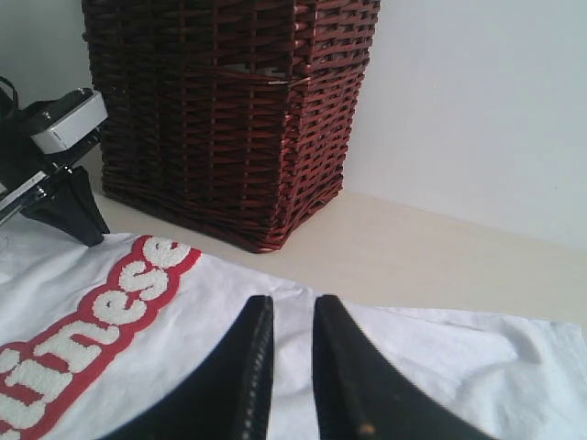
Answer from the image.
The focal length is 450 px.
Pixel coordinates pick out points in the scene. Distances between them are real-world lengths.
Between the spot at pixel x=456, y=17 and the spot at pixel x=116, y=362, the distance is 520 mm.
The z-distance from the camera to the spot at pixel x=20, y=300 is 399 mm.
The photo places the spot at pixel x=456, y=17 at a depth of 551 mm.
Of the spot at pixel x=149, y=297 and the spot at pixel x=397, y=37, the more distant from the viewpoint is the spot at pixel x=397, y=37.
